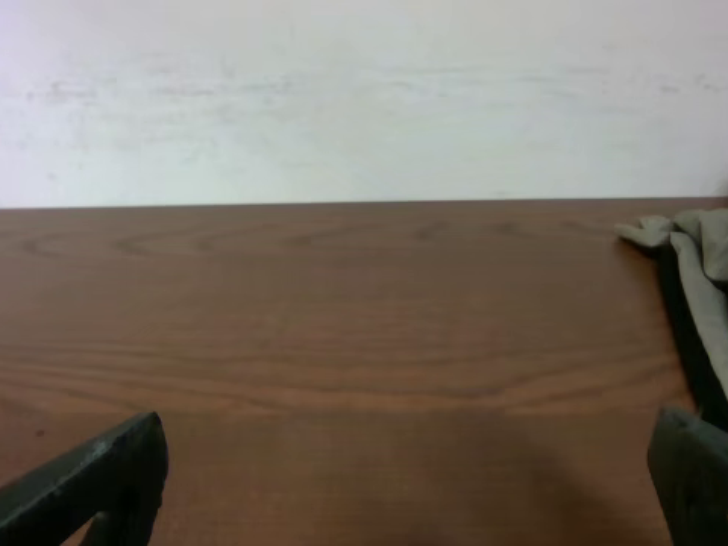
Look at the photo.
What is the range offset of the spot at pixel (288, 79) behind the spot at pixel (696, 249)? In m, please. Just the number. 0.173
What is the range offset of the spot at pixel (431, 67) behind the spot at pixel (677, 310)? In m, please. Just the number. 0.153
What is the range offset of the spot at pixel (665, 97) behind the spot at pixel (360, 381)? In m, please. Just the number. 0.165
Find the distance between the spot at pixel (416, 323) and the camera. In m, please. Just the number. 0.397
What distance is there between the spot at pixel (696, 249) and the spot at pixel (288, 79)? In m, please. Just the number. 0.432
